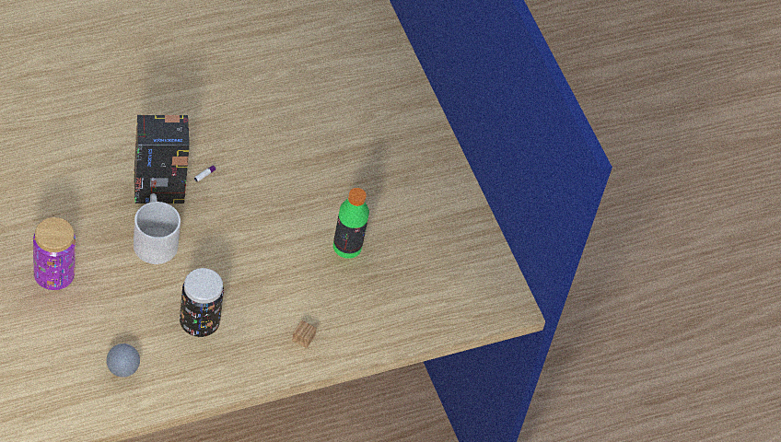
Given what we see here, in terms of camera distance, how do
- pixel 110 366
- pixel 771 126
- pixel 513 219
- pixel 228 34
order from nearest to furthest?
pixel 110 366 → pixel 513 219 → pixel 228 34 → pixel 771 126

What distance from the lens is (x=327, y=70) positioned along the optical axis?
416.2cm

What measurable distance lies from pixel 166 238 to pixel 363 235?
349 mm

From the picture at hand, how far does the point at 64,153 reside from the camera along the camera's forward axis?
13.025 feet

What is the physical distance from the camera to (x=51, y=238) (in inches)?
145.74

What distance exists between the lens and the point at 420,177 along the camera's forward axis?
404.2cm

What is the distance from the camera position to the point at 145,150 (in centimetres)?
380.1

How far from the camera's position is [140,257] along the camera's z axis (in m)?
3.854

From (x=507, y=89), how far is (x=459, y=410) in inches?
34.89

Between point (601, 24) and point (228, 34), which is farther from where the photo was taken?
point (601, 24)

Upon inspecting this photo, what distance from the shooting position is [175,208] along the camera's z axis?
3930mm

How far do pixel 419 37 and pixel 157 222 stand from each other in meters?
0.652

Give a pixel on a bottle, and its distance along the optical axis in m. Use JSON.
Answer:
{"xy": [351, 225], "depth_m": 3.833}

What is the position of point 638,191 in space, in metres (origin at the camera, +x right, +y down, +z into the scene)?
(0.558, -0.065, 4.936)

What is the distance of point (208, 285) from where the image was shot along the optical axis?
3.699 m

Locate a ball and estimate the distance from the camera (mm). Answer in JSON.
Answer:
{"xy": [122, 360], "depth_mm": 3671}

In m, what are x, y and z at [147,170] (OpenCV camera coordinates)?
(-0.426, -0.088, 3.849)

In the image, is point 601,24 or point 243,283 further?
point 601,24

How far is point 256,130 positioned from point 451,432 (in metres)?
0.839
